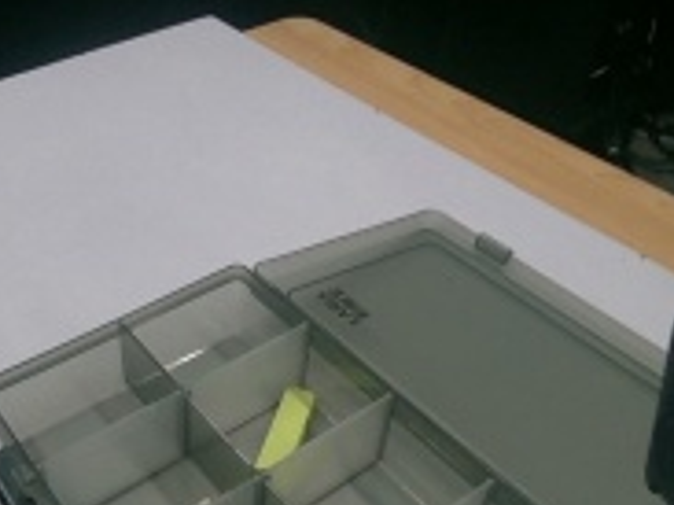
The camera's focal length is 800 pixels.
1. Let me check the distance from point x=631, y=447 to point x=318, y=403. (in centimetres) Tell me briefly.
As the crow flies, point x=631, y=447 to point x=318, y=403 is 13 cm.
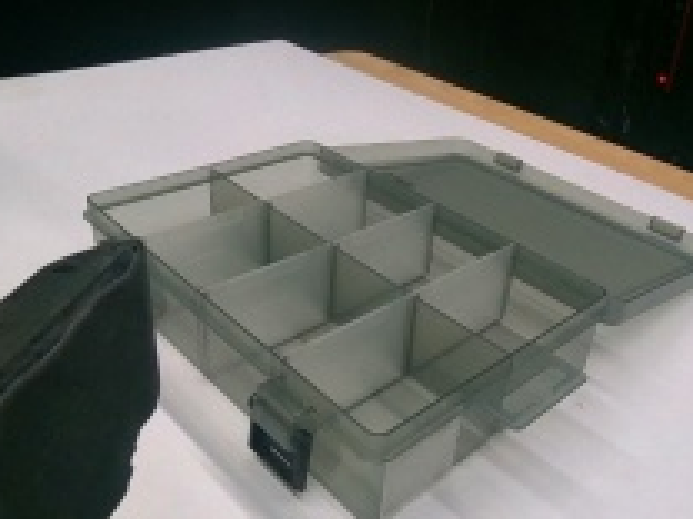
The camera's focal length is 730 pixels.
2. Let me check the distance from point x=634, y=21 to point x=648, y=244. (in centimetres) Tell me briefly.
As the crow flies, point x=634, y=21 to point x=648, y=244 is 155 cm.
